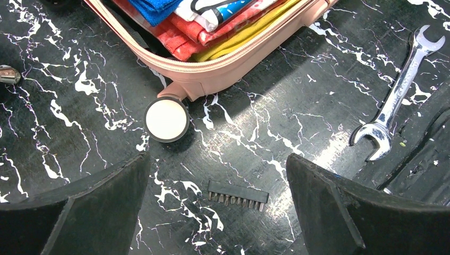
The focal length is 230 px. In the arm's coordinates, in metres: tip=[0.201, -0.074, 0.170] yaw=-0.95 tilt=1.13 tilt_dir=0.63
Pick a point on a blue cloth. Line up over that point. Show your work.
Blue cloth: at (152, 13)
Where the gripper would land: (220, 172)
Gap right in the image ≈ -0.070 m
Gap up in the image ≈ 0.156 m
Image right, in the arm's axes = (cos(yaw), sin(yaw)) = (cos(-0.95), sin(-0.95)) = (0.582, -0.813)
Image up, in the arm's axes = (-sin(yaw), cos(yaw)) = (0.813, 0.582)
Move = gap right × image right + gap up × image up = -0.070 × (0.582, -0.813) + 0.156 × (0.813, 0.582) = (0.086, 0.148) m
Goal = tip + move = (0.201, -0.074) + (0.086, 0.148) = (0.287, 0.074) m
Length of the move = √(0.086² + 0.148²) = 0.171 m
Lined up already (within 0.02 m)? 0.171 ≥ 0.02, so no
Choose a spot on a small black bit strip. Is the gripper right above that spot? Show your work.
Small black bit strip: at (227, 193)
Where the gripper would land: (220, 172)
Gap right in the image ≈ 0.009 m
Gap up in the image ≈ -0.026 m
Image right, in the arm's axes = (cos(yaw), sin(yaw)) = (cos(-0.95), sin(-0.95)) = (0.582, -0.813)
Image up, in the arm's axes = (-sin(yaw), cos(yaw)) = (0.813, 0.582)
Move = gap right × image right + gap up × image up = 0.009 × (0.582, -0.813) + (-0.026) × (0.813, 0.582) = (-0.016, -0.022) m
Goal = tip + move = (0.201, -0.074) + (-0.016, -0.022) = (0.185, -0.096) m
Length of the move = √((-0.016)² + (-0.022)²) = 0.027 m
Lined up (within 0.02 m)? 0.027 ≥ 0.02, so no
